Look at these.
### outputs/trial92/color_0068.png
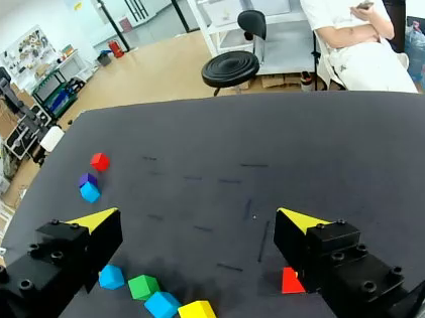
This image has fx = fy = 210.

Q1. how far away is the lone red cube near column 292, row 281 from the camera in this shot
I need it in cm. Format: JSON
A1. {"answer_cm": 21}

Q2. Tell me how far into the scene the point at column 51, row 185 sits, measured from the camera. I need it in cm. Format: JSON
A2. {"answer_cm": 52}

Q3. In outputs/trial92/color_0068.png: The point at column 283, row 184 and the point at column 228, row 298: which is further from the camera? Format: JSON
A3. {"answer": "point at column 283, row 184"}

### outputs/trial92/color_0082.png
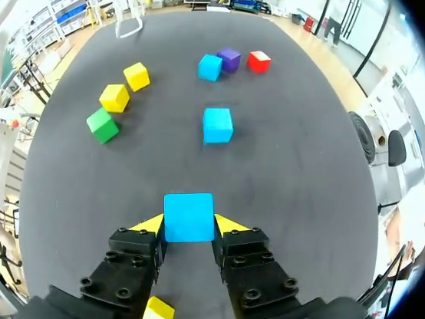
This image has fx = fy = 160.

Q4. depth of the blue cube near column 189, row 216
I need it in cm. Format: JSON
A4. {"answer_cm": 9}

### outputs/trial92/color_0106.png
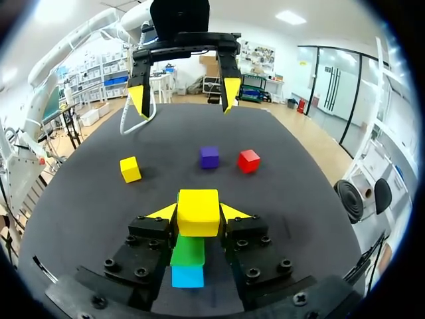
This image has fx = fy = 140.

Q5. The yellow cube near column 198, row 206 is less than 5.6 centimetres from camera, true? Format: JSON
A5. {"answer": false}

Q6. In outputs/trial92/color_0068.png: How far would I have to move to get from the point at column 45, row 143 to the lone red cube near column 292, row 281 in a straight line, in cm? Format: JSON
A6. {"answer_cm": 280}

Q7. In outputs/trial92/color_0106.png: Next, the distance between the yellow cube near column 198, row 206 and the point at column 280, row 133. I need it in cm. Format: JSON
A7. {"answer_cm": 41}

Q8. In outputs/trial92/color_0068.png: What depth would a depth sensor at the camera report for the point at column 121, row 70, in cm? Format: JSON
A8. {"answer_cm": 330}

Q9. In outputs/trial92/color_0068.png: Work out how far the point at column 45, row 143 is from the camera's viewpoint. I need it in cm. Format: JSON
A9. {"answer_cm": 202}

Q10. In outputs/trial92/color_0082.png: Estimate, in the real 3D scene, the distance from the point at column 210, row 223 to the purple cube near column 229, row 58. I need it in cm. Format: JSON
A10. {"answer_cm": 25}

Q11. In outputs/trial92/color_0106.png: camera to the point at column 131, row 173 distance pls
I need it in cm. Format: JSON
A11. {"answer_cm": 21}

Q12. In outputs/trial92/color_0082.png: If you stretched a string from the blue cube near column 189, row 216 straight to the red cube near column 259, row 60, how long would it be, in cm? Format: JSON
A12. {"answer_cm": 27}

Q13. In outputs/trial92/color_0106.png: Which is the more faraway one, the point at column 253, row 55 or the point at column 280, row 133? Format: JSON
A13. {"answer": "point at column 253, row 55"}

